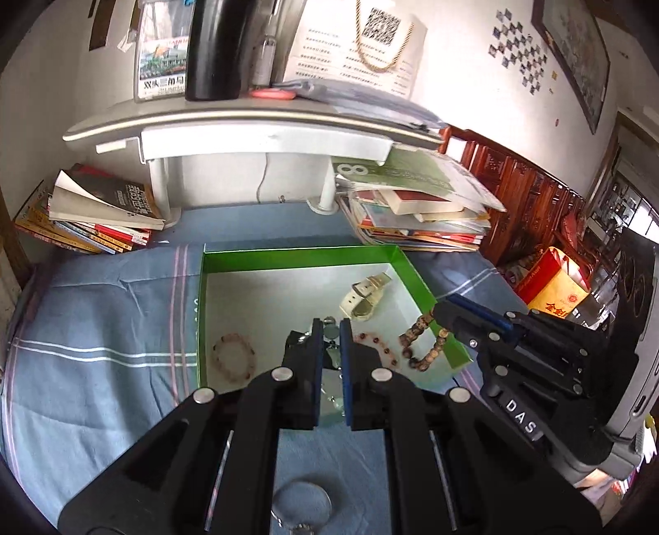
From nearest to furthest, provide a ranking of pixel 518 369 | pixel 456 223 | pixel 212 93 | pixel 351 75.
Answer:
pixel 518 369, pixel 212 93, pixel 351 75, pixel 456 223

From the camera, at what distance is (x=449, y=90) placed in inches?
20.08

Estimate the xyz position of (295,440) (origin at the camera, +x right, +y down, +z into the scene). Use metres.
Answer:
(-0.034, 0.183, 0.211)

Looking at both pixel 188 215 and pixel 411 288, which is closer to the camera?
pixel 411 288

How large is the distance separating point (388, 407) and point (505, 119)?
3.262ft

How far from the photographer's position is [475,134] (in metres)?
0.623

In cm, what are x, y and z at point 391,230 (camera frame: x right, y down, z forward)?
(12.0, -5.9, 47.5)

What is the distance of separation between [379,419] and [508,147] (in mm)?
1060

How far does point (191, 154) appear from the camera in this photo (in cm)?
18.1

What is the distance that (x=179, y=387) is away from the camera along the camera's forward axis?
220mm

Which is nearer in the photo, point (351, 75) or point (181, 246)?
point (351, 75)

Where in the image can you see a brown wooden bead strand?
(424,342)

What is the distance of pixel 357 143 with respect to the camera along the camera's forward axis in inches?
9.16

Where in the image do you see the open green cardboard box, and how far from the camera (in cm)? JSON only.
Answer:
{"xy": [297, 257], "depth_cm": 32.8}

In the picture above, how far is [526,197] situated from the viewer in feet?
3.172

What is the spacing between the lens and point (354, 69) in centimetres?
31.5

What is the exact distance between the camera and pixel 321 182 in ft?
1.883

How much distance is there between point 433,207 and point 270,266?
27.6 centimetres

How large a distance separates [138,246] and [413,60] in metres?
0.589

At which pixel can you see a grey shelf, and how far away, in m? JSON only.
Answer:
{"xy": [264, 124], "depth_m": 0.191}
